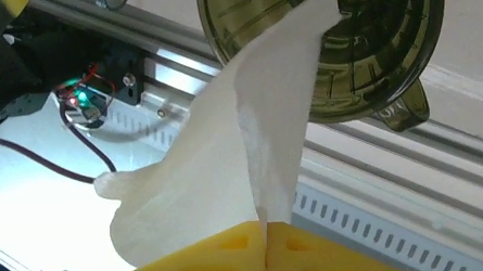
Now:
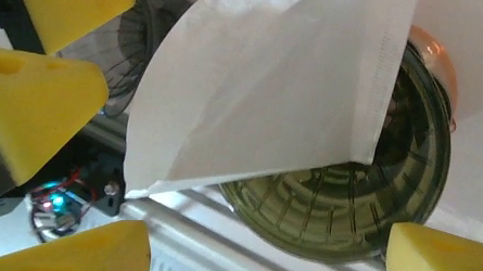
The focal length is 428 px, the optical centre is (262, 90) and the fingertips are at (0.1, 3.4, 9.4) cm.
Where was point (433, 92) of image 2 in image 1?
out of view
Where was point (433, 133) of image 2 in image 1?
out of view
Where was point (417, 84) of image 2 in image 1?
out of view
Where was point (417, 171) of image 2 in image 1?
[412, 27]
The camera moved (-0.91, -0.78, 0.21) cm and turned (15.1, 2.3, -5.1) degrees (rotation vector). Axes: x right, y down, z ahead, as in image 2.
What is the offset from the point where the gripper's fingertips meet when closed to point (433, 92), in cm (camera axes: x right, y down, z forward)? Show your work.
Same point in image 1: out of view, so can't triangulate
Depth by eye ≈ 15.4 cm
Right of the camera = (x − centre x) × depth / focal length = (433 − 262) × 15.4 / 428 = 6.2 cm
Down from the camera = (y − centre y) × depth / focal length = (92 − 90) × 15.4 / 428 = 0.1 cm
Offset = (right, down, depth) − fingertips = (6.2, 0.1, 15.4) − (0.1, 3.4, 9.4) = (6.1, -3.3, 6.0) cm
If I closed now, would that point be between the fingertips? no
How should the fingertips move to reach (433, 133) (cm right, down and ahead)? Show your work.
Same point in image 1: out of view, so can't triangulate
Depth by eye ≈ 15.7 cm
Right of the camera = (x − centre x) × depth / focal length = (433 − 262) × 15.7 / 428 = 6.3 cm
Down from the camera = (y − centre y) × depth / focal length = (133 − 90) × 15.7 / 428 = 1.6 cm
Offset = (right, down, depth) − fingertips = (6.3, 1.6, 15.7) − (0.1, 3.4, 9.4) = (6.2, -1.8, 6.3) cm
If I closed now, would that point be between the fingertips? no
